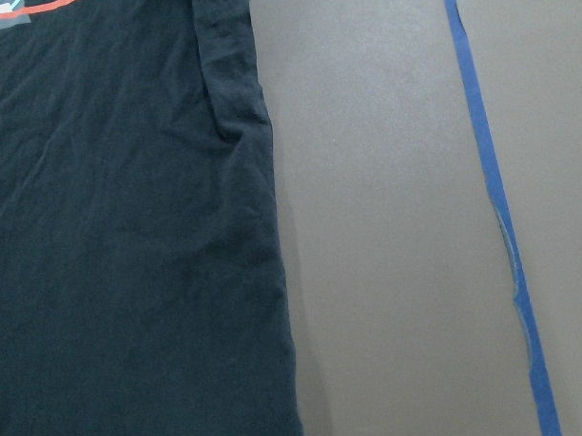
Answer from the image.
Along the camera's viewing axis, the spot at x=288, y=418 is 24.0 centimeters out.
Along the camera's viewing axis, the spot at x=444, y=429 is 23.6 centimeters out.
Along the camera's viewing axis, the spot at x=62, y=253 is 29.7 centimeters out.
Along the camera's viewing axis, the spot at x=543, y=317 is 24.5 centimeters out.
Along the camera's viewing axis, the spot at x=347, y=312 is 26.1 centimeters out.
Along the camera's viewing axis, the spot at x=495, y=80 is 29.0 centimeters out.
